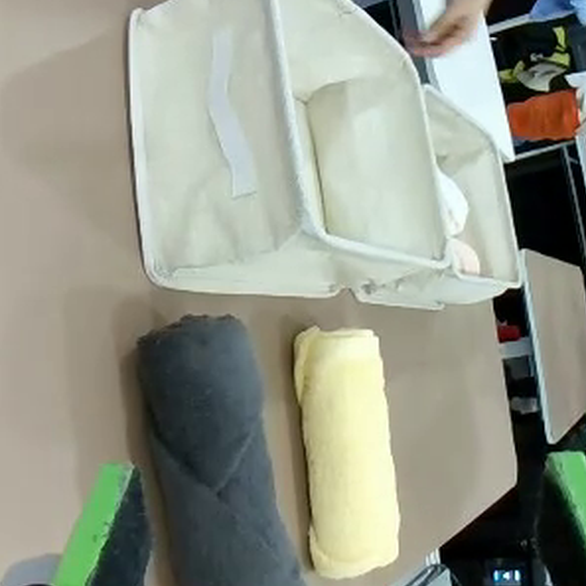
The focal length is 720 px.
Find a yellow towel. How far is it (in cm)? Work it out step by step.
Pixel: (356, 517)
Edges: (336, 332), (358, 575)
Size in the image = √((358 − 336)² + (575 − 332)²) = 244 px
Real size ≈ 20.7 cm
Depth = focal length × real size / size in the image = 720 × 20.7 / 244 = 61.1 cm
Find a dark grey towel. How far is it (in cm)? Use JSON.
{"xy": [237, 567], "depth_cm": 40.8}
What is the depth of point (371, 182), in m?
0.699
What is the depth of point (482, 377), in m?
1.106
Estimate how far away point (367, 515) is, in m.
0.573
